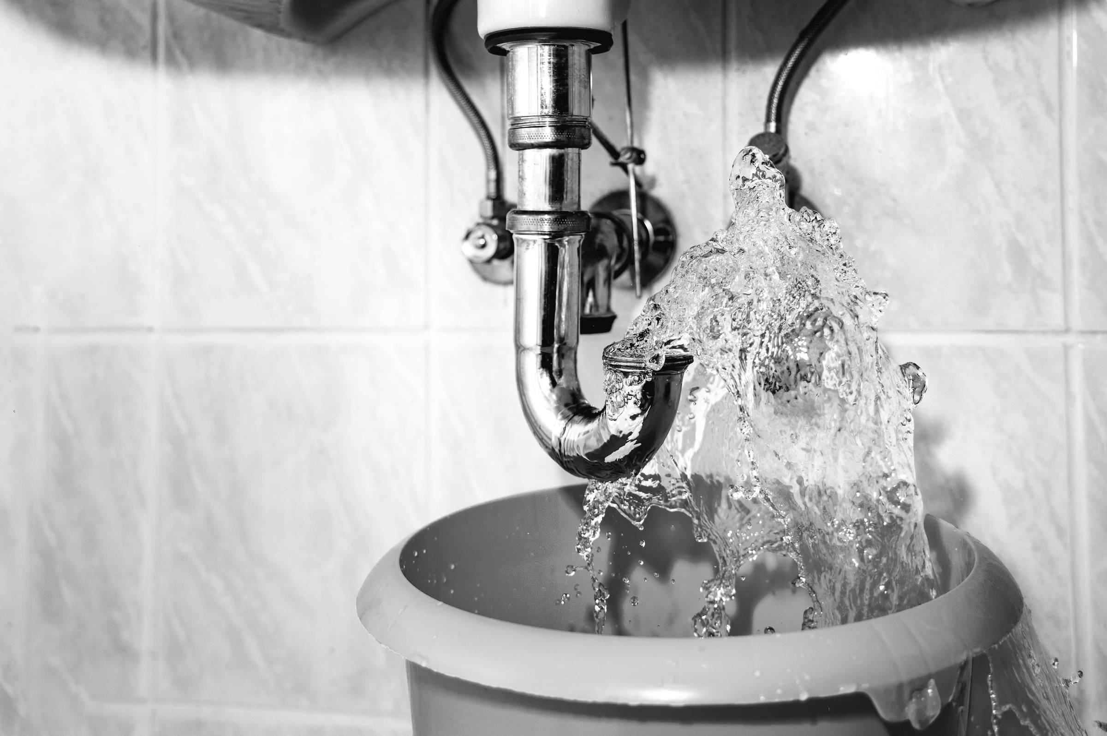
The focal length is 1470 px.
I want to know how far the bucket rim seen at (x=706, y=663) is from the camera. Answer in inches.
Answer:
23.8in
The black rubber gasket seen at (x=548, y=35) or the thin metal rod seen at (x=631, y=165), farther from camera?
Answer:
the thin metal rod
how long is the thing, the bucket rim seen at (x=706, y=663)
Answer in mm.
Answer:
261mm
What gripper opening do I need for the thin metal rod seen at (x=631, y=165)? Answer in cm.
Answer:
0.4cm
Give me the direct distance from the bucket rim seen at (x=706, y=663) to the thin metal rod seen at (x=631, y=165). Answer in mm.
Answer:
370mm
